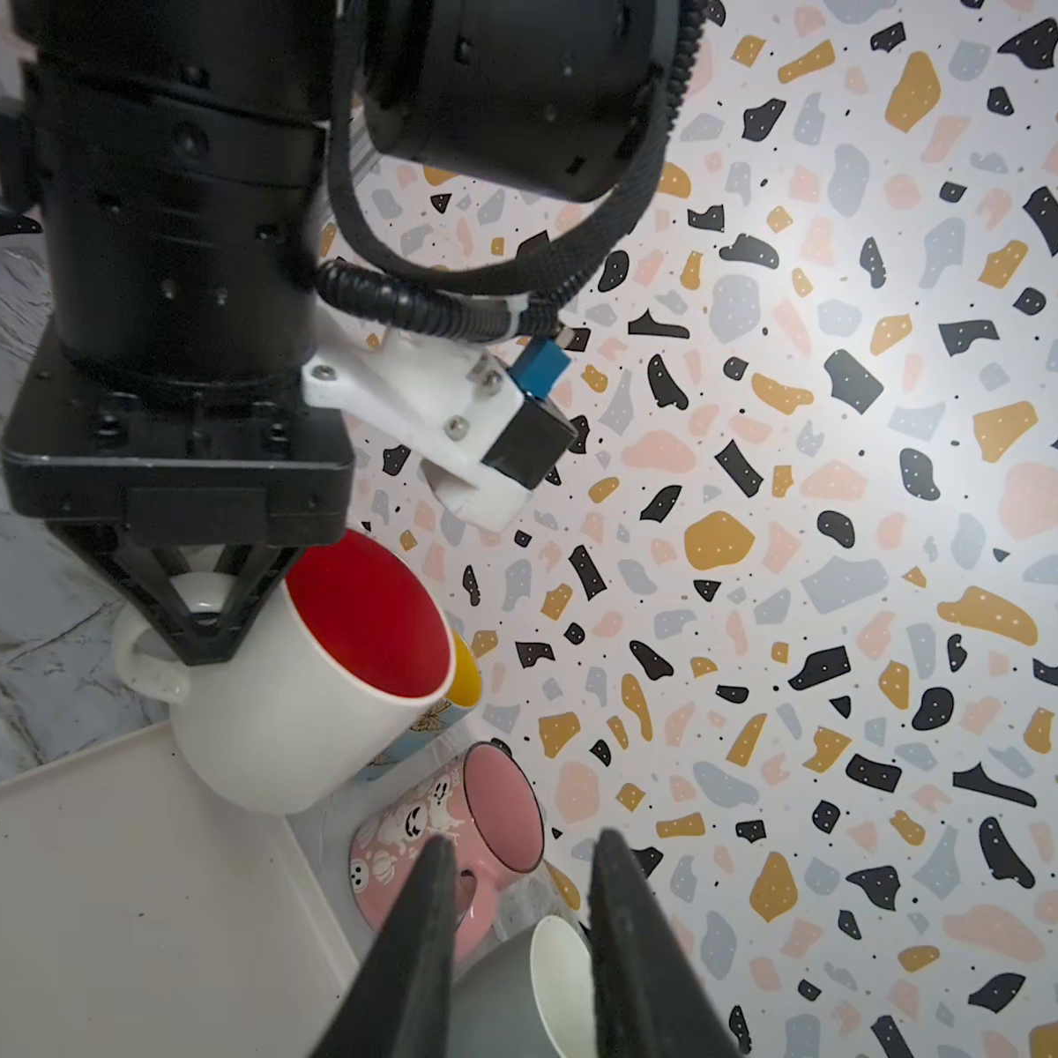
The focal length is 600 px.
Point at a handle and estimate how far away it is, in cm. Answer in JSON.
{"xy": [159, 677], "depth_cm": 20.6}
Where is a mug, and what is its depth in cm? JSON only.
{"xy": [358, 607], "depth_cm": 28.1}
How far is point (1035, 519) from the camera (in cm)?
52.2
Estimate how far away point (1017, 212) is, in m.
0.522
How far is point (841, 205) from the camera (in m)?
0.562
